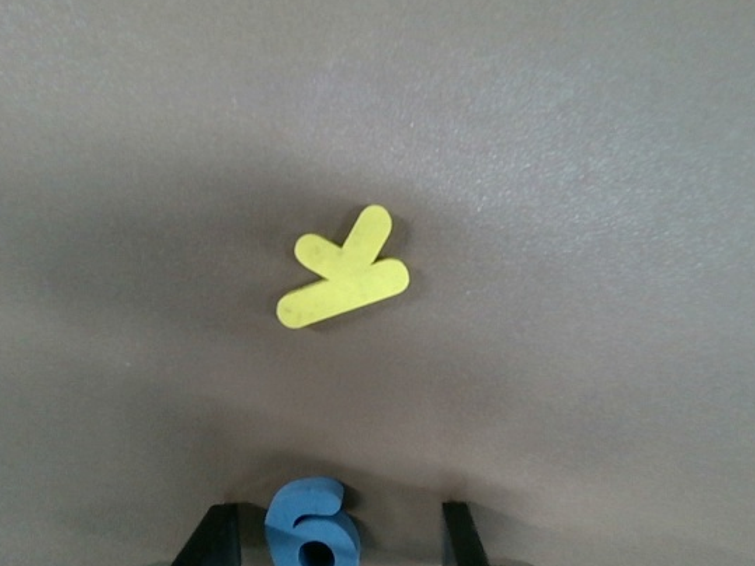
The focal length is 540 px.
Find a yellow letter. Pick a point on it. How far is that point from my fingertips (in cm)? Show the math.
Where the fingertips would meet: pixel (338, 528), depth ≈ 16.4 cm
Yellow letter: pixel (343, 268), depth ≈ 13.1 cm
Ahead = object depth - fingertip depth = 13.1 - 16.4 = -3.3 cm
Right of the fingertips ≈ 0.3 cm
Down from the fingertips ≈ -7.5 cm
Total distance = √(ahead² + right² + down²) = √((-3.3)² + 0.3² + (-7.5)²) = 8.2 cm
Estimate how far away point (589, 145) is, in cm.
13.1
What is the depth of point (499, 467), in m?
0.150
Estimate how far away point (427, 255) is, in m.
0.138
